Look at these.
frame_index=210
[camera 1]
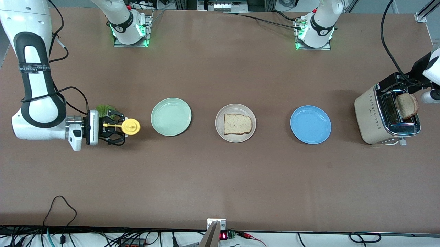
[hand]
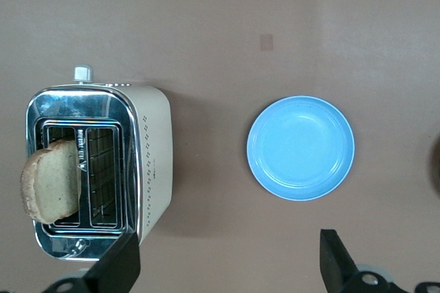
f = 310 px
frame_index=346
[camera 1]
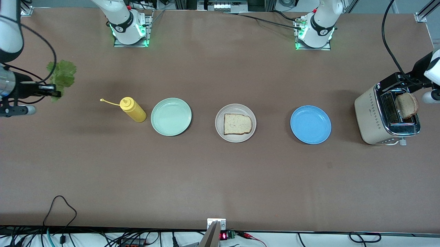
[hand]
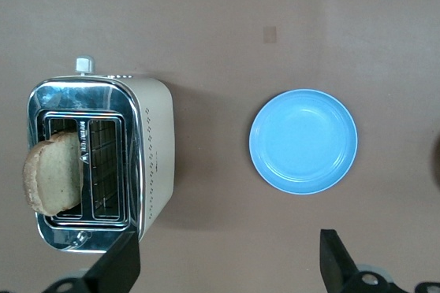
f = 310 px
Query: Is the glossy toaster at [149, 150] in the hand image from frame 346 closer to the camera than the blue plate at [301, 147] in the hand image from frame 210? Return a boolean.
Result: true
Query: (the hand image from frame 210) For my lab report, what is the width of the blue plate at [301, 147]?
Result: 20.2 centimetres
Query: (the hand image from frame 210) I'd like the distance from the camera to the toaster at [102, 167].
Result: 43.6 centimetres
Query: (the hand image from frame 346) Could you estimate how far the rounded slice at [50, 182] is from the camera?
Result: 38.3 centimetres
